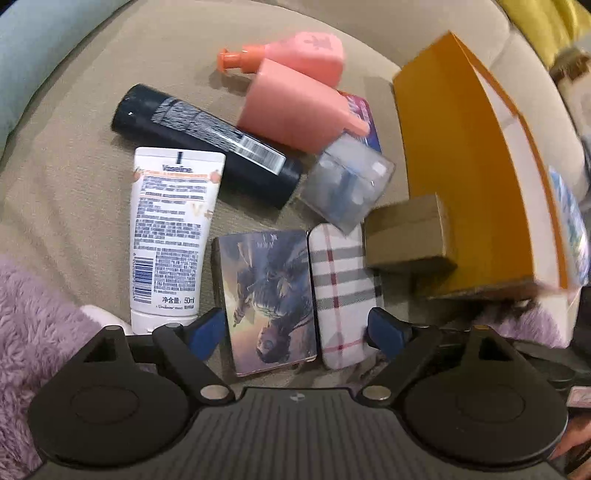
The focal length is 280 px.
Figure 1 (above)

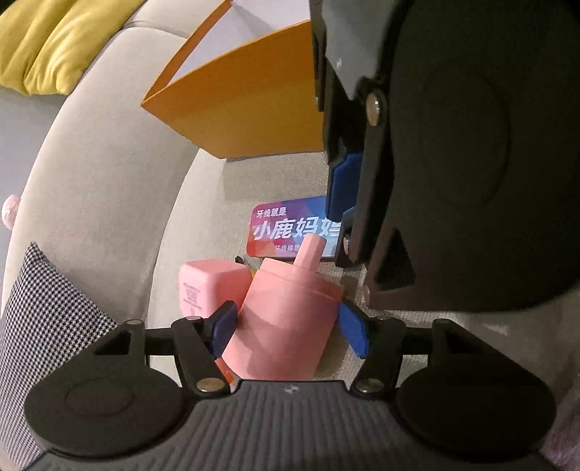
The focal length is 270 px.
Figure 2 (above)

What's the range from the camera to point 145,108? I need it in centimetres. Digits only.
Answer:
19.4
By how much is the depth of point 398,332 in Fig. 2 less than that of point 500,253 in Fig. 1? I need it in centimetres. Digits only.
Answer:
6.0
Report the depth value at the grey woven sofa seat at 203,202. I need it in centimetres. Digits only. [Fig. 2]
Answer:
29.1
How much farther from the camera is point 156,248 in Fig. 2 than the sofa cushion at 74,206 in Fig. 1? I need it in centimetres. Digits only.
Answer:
24.0
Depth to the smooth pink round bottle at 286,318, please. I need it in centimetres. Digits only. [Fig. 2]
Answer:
13.0
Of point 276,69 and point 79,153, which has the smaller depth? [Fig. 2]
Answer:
point 276,69
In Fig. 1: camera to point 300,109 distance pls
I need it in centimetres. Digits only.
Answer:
14.6
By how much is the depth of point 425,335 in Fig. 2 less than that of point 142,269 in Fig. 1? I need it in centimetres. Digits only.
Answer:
2.5
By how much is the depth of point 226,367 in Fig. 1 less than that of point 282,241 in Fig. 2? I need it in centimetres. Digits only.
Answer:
3.5
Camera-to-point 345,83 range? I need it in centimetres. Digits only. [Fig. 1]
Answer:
25.3
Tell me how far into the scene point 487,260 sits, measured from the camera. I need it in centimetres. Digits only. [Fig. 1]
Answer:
15.9
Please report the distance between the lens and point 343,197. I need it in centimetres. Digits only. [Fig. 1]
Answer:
15.1
